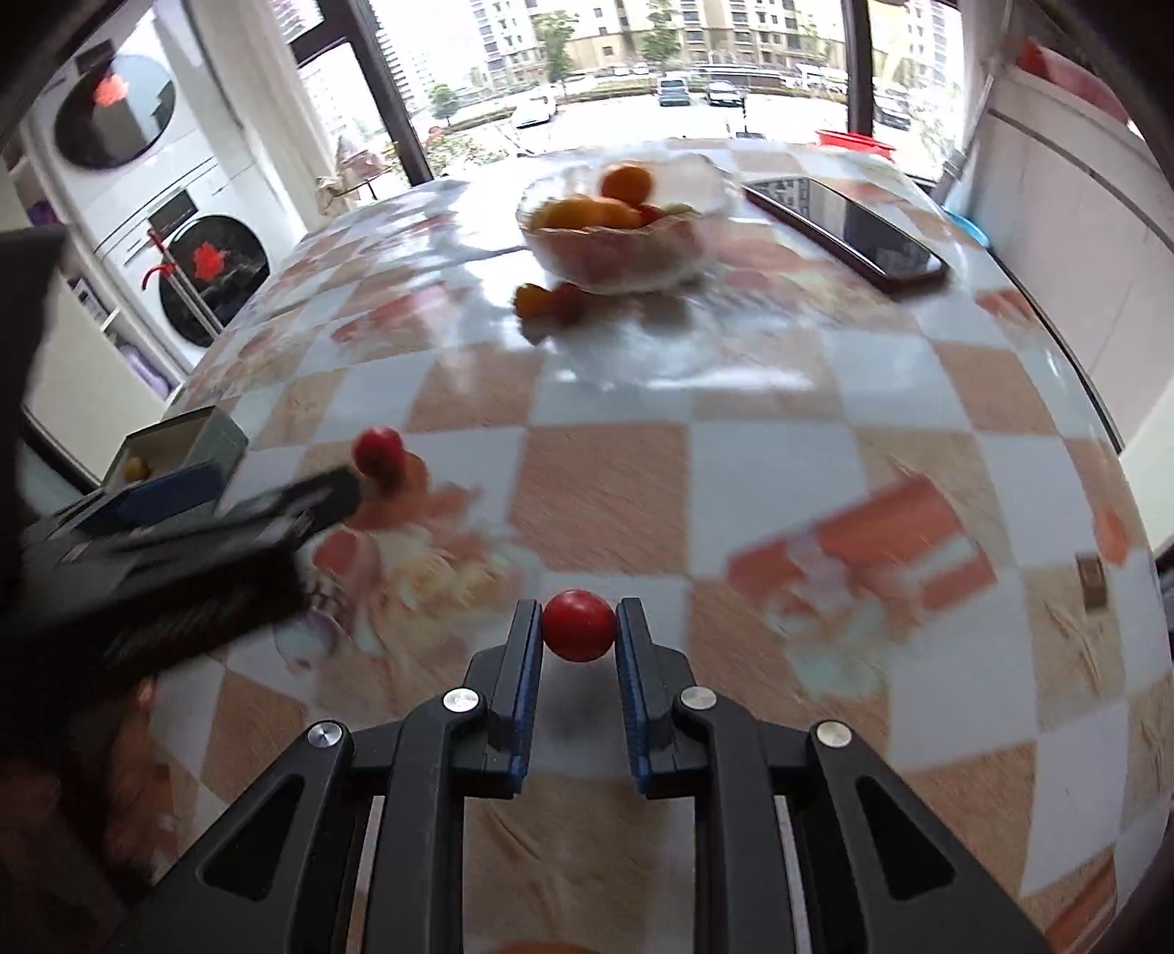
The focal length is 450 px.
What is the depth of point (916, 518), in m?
0.128
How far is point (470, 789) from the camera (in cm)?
6.4
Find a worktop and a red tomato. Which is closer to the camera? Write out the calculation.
Worktop: pixel (771, 470), depth ≈ 15.1 cm
Red tomato: pixel (578, 626), depth ≈ 11.2 cm
Depths: 11.2 < 15.1
Closer: red tomato
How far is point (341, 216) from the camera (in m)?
0.510
